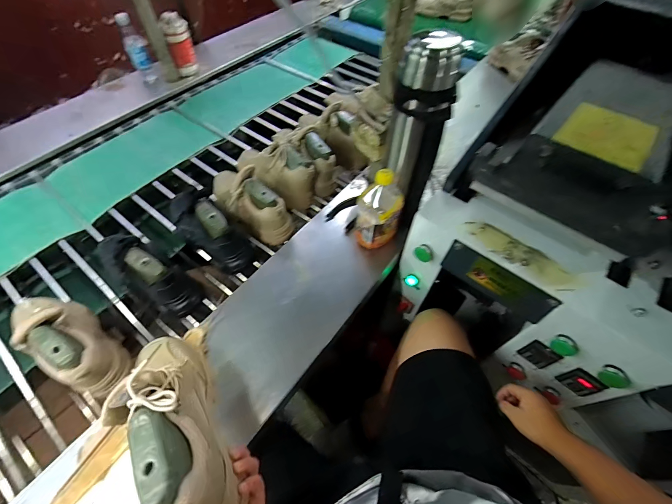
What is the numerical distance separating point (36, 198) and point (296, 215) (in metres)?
0.86

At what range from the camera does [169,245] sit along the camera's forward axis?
1.27 m

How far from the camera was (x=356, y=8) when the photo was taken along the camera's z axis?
1.94m

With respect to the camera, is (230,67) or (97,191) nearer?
(97,191)

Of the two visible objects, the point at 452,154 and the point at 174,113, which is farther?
the point at 174,113

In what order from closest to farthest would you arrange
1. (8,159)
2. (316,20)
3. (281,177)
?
(281,177), (8,159), (316,20)

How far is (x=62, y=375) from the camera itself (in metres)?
0.54

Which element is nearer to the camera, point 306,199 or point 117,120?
point 306,199

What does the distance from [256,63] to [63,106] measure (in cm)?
82.7

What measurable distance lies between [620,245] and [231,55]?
1693 mm

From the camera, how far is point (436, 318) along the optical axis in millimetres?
725

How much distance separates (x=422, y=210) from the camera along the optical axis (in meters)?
0.64

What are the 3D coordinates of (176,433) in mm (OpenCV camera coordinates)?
(-178, 203, 345)

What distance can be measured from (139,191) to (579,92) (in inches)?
45.26

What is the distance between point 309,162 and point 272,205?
17.0 cm

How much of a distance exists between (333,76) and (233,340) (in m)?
1.33

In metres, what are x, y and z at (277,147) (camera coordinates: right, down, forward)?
(-0.166, -0.296, 0.870)

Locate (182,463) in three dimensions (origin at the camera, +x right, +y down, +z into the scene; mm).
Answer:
(-158, 218, 317)

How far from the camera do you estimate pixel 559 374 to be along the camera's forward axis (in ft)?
2.15

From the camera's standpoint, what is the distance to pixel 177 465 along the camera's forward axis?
0.31 metres

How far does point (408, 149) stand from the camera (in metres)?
0.66

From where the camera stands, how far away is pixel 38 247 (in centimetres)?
84.8

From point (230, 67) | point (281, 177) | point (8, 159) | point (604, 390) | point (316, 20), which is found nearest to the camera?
point (604, 390)
